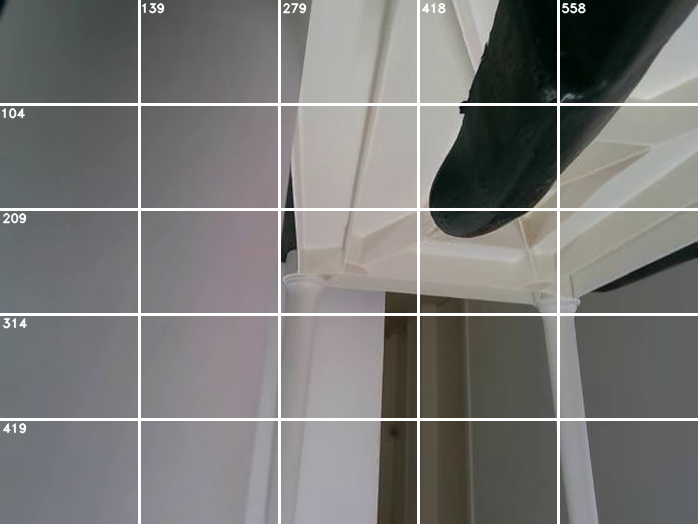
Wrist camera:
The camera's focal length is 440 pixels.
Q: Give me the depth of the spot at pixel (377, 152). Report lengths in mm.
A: The depth is 315 mm.
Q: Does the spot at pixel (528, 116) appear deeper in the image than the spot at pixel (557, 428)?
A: no
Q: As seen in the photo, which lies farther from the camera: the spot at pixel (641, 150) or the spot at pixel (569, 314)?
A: My answer is the spot at pixel (569, 314).
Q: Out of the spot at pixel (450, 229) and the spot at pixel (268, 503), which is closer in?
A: The spot at pixel (450, 229) is nearer the lens.
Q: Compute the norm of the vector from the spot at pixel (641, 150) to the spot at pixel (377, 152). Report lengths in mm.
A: My estimate is 161 mm.
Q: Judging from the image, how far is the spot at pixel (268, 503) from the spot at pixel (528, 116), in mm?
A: Approximately 450 mm.
